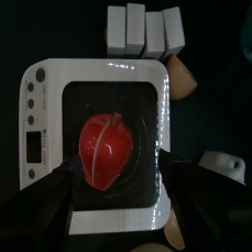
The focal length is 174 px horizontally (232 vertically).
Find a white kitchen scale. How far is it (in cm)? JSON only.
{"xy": [47, 132], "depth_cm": 19.2}
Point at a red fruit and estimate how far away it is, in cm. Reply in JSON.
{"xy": [105, 149], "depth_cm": 16.7}
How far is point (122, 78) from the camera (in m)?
0.203
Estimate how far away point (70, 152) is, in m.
0.195
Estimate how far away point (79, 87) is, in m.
0.199
